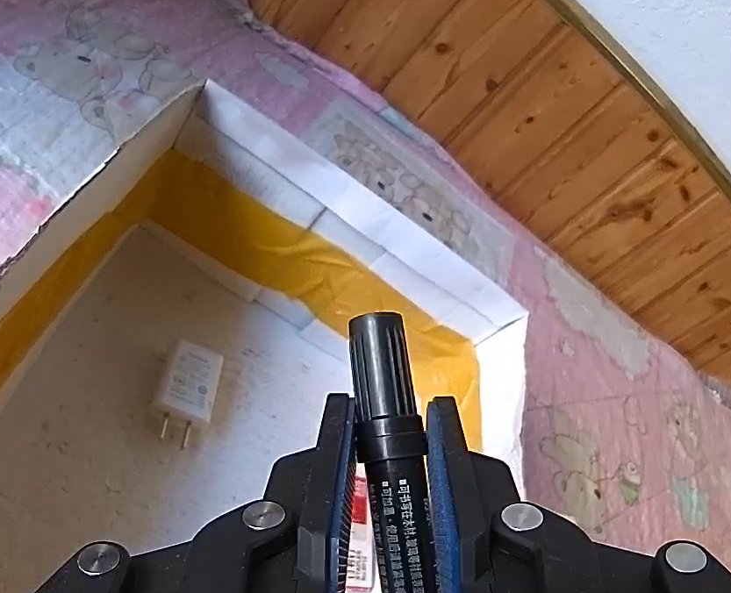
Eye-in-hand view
[INFO] the surface at (725, 130) observed depth: 19.5 inches
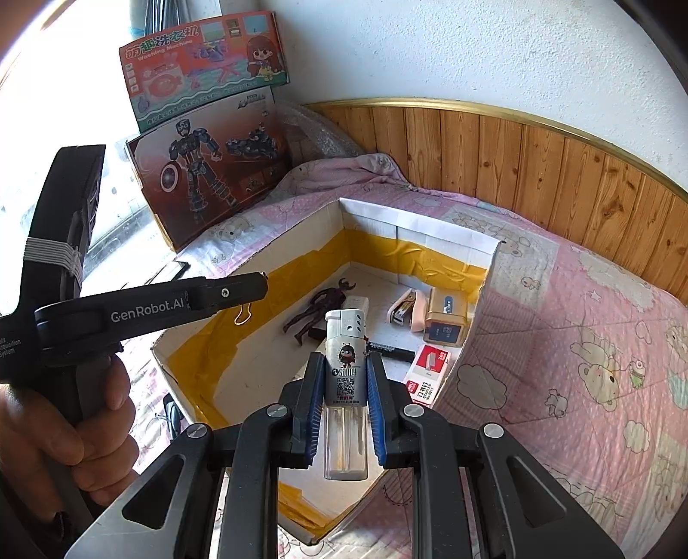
[INFO] the surface at (312, 234) observed depth: 13.3 inches
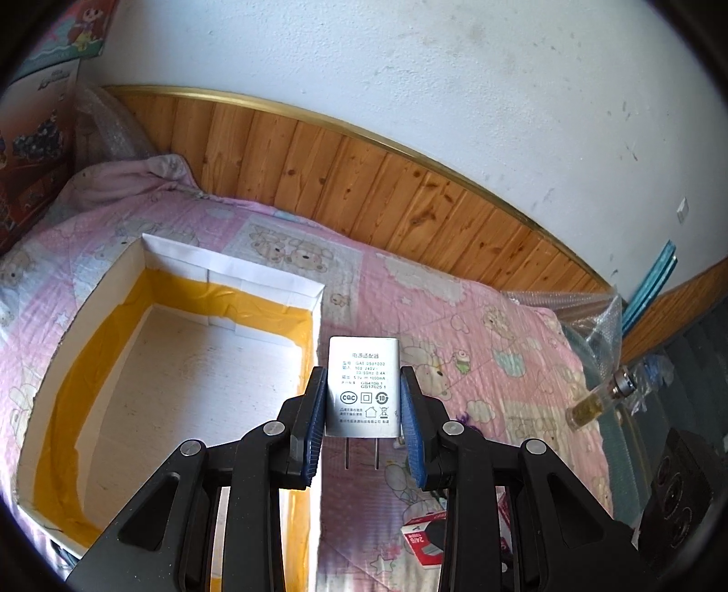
[INFO] the surface at (409, 304) observed depth: 21.0 inches
